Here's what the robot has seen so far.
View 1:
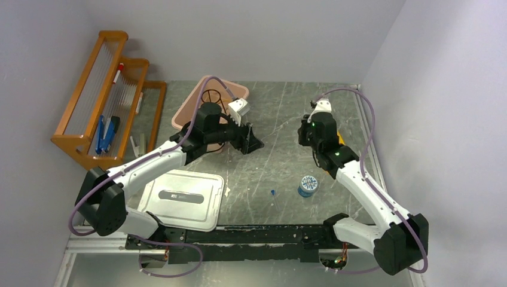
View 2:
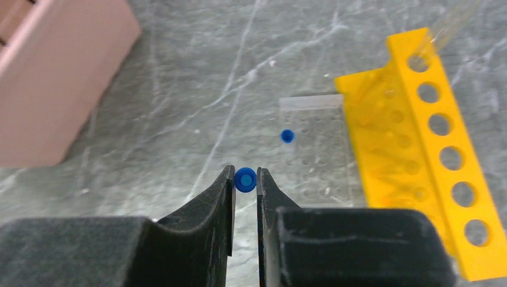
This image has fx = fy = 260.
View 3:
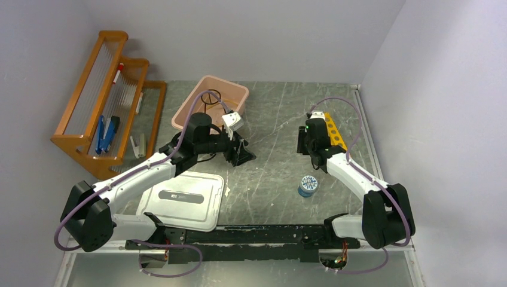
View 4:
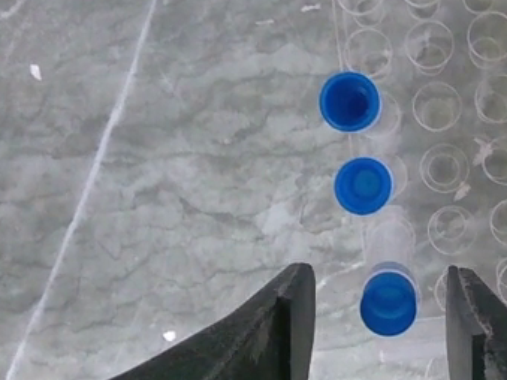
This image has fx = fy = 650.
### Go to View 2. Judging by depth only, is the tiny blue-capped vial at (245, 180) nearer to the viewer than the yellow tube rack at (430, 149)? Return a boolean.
true

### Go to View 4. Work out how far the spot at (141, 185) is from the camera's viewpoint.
about 0.250 meters

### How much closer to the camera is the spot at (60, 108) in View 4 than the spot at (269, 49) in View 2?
0.110 meters

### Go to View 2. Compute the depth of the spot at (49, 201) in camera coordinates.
about 0.360 meters

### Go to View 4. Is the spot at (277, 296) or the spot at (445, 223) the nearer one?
the spot at (277, 296)

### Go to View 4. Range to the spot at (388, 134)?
about 0.224 meters

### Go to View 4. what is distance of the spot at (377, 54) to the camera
about 0.225 meters

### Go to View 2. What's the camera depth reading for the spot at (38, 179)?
about 0.369 meters

